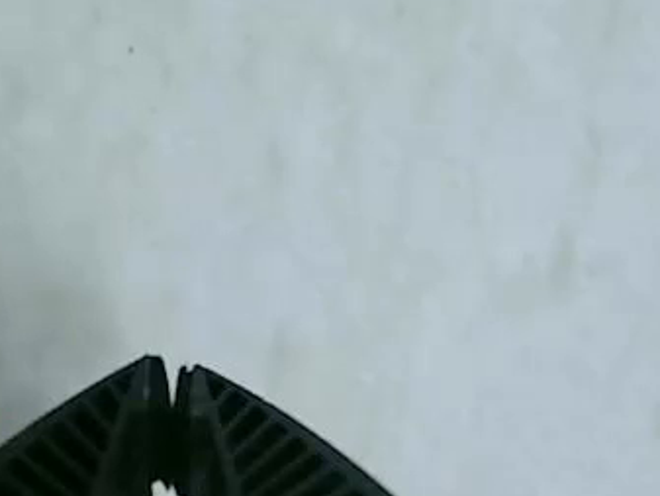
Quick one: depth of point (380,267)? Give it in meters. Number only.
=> 0.182
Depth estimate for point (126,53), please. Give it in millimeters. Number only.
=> 157
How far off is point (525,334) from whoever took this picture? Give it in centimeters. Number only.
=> 20.1
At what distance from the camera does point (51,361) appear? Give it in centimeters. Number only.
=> 14.9
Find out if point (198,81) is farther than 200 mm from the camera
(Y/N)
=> N
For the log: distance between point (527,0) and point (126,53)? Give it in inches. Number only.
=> 3.6
